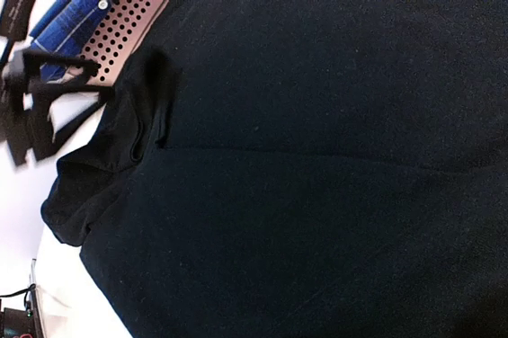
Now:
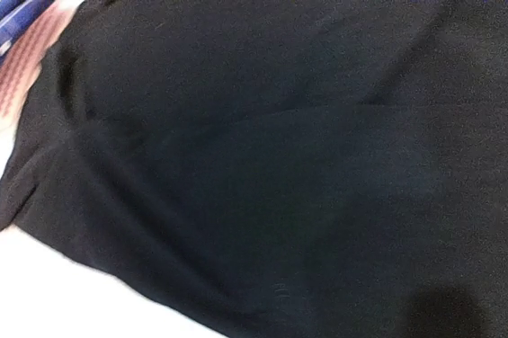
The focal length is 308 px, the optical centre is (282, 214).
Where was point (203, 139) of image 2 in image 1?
[375, 242]
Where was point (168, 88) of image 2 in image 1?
[316, 101]
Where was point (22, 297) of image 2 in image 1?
[75, 300]
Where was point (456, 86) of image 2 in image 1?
out of view
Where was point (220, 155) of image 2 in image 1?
[405, 296]
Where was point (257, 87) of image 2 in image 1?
out of view
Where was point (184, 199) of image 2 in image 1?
out of view
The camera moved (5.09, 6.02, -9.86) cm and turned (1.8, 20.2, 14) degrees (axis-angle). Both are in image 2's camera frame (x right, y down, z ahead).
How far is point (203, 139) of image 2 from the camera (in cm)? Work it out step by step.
Match in image 1: (375, 242)
Lens distortion: small
Without the rotation = (375, 242) rotated by (-1.8, -20.2, -14) degrees = (270, 241)
Shift in y = 241 - 139 = 102 px
Pixels from centre = 241 - 214 = 27 px
Depth = (focal length * move down - pixels from centre * move ahead) / shift = (308 * 6.02 - 27 * (-9.86)) / 102 = (1854.16 - (-266.22)) / 102 = 2120.38 / 102 = 20.8 cm
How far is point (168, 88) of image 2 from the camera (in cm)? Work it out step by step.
Match in image 1: (316, 101)
Lens distortion: too large to triangulate
Estimated depth: about 22.7 cm
